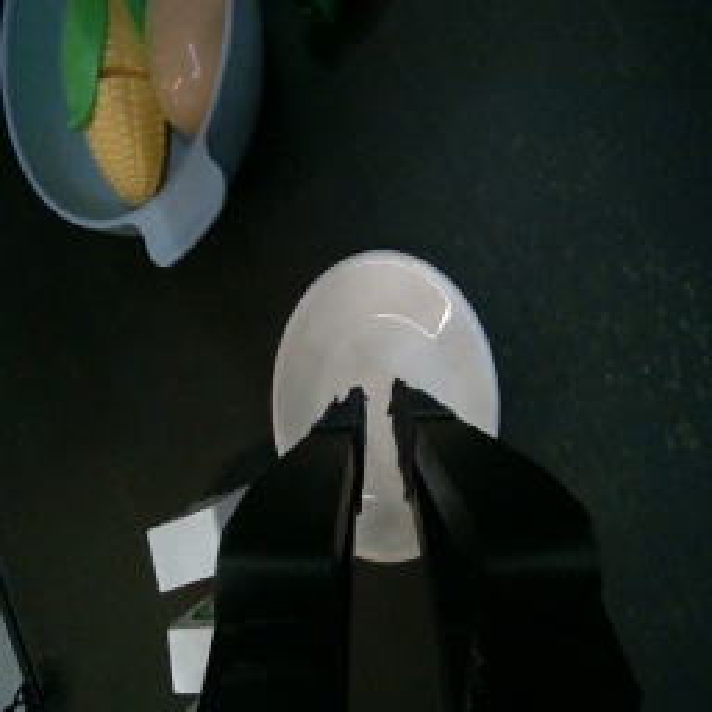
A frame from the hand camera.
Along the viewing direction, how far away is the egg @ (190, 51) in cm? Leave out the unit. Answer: 19.1
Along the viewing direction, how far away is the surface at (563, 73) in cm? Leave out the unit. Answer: 18.2
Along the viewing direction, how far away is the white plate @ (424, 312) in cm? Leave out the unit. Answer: 19.2
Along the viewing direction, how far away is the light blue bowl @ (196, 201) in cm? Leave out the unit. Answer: 17.5
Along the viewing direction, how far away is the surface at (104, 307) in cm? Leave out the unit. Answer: 26.4
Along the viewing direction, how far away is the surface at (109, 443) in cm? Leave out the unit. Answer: 26.1
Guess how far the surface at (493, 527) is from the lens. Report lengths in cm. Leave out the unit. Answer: 7.3
